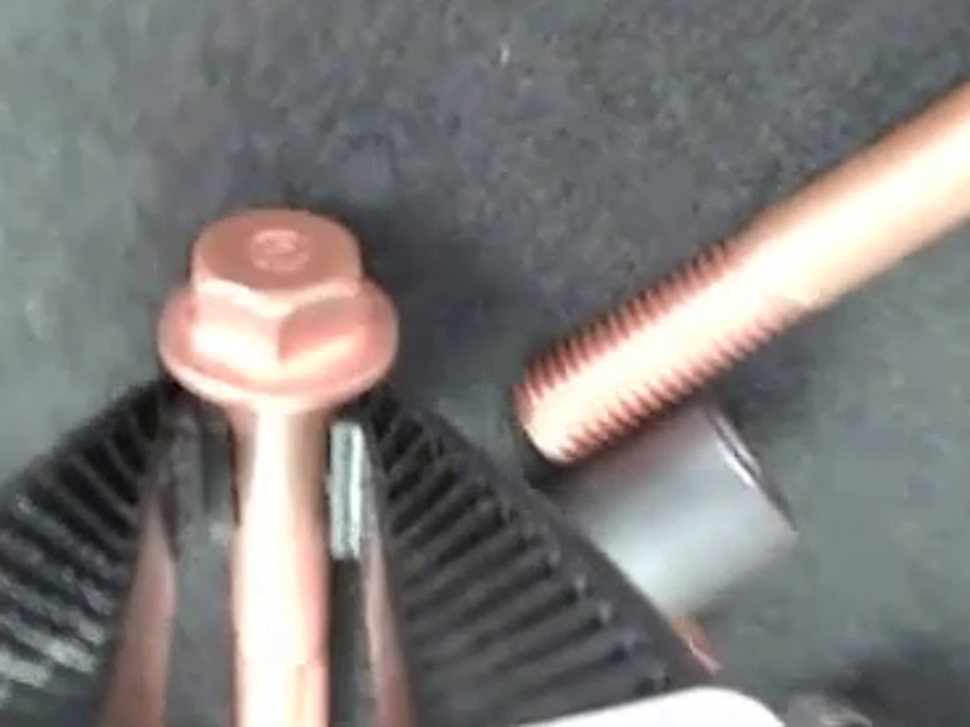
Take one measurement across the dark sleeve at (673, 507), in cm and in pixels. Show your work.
True size ≈ 2.0 cm
Endpoints: (627, 438), (727, 588)
Size in the image = √((727 − 627)² + (588 − 438)²) = 180 px
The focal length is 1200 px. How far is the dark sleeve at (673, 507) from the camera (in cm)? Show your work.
Distance = focal length × true size / size in the image = 1200 × 2.0 / 180 = 13.3 cm
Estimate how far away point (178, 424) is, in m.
0.116
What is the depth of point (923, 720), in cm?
17.4
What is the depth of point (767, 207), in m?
0.135
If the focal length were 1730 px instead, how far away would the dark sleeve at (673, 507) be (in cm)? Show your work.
Distance = focal length × true size / size in the image = 1730 × 2.0 / 180 = 19.2 cm
